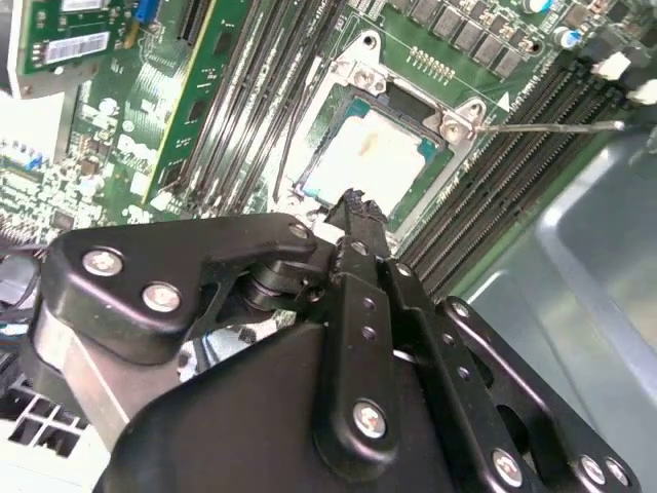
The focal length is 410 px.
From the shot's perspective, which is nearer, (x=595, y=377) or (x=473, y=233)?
(x=595, y=377)

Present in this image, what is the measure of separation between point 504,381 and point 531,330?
9.6 centimetres

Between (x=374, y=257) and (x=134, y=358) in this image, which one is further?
(x=374, y=257)

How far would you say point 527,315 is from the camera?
0.189 meters

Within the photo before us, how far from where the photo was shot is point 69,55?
0.431 feet

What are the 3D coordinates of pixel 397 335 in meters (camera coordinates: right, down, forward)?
(0.018, 0.023, 0.105)

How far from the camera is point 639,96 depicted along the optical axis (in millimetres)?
160

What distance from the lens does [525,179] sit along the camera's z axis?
0.648 ft

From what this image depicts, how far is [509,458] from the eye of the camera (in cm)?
6.8

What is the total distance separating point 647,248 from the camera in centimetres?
15.3

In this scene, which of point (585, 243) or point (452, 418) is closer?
point (452, 418)

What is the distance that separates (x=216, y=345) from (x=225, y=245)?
0.221 metres

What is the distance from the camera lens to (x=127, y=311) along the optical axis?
6.3 centimetres

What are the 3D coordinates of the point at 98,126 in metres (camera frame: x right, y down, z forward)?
(-0.111, -0.057, 0.197)

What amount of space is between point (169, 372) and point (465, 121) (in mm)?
163

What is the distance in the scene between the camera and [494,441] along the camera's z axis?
7.0cm

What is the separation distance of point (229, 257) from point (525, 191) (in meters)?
0.166
